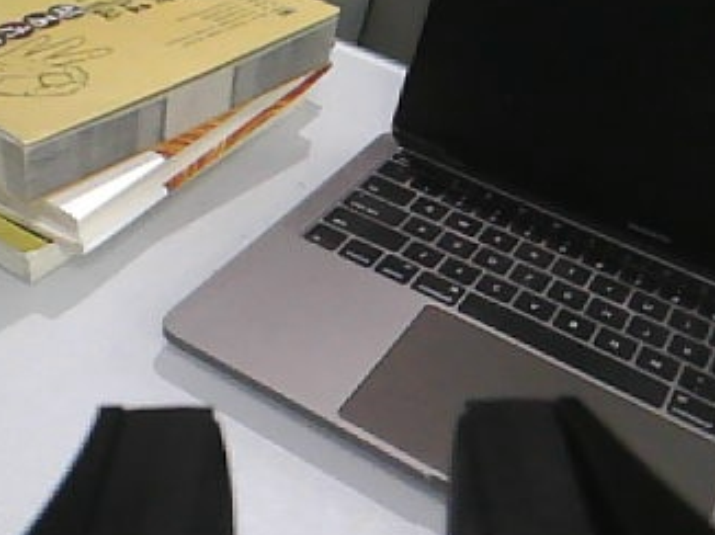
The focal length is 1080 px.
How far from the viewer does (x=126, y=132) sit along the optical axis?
0.467 meters

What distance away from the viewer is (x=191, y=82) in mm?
487

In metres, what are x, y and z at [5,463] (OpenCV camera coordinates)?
(-0.125, 0.069, 0.385)

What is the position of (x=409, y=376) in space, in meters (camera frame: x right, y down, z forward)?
(0.021, 0.044, 0.445)

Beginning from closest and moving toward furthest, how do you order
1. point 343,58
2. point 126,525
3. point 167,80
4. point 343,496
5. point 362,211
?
point 126,525 → point 343,496 → point 167,80 → point 362,211 → point 343,58

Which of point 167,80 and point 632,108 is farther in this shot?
point 632,108

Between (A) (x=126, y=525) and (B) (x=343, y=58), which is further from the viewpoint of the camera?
(B) (x=343, y=58)

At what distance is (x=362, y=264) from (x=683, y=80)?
178 millimetres

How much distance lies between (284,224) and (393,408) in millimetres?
121

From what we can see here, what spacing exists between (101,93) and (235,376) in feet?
0.448

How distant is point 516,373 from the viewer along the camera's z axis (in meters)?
0.458

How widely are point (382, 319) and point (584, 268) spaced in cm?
11.5

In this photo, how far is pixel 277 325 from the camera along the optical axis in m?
0.454

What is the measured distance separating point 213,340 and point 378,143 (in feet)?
0.614

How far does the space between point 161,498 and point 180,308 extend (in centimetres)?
36.1

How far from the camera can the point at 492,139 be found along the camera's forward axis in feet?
1.876

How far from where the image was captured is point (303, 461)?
1.354 ft

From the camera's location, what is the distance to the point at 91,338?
44.2 cm

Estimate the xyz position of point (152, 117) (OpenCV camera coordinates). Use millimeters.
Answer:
(-92, -67, 476)

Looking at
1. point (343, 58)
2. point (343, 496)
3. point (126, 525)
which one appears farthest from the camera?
point (343, 58)

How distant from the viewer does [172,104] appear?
483 millimetres

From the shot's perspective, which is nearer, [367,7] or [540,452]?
[540,452]

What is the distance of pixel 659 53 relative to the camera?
520mm
